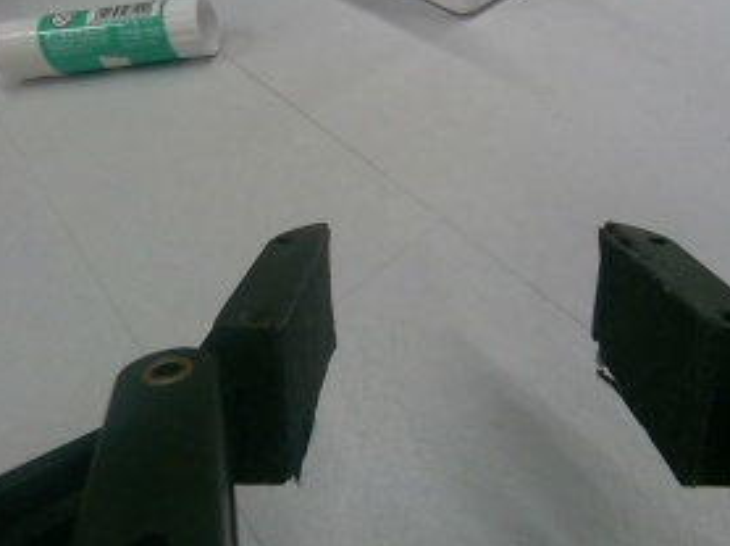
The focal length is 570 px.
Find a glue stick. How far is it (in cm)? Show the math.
Pixel: (101, 35)
Edges: (97, 9), (105, 69)
Size in the image = sqrt((105 - 97)^2 + (69 - 9)^2) = 61 px
True size ≈ 2.5 cm
Distance from the camera = focal length * true size / size in the image = 570 * 2.5 / 61 = 23.4 cm
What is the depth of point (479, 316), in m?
0.16
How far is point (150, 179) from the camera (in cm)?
20.8
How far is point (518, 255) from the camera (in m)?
0.17
